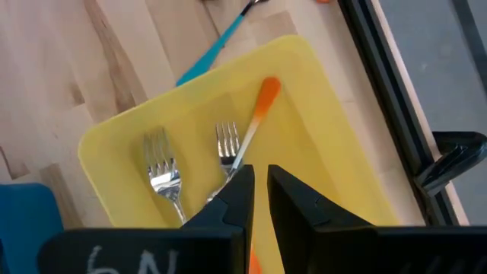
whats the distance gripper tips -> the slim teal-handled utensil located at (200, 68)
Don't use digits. seven inches
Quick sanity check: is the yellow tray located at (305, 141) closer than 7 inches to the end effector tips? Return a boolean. true
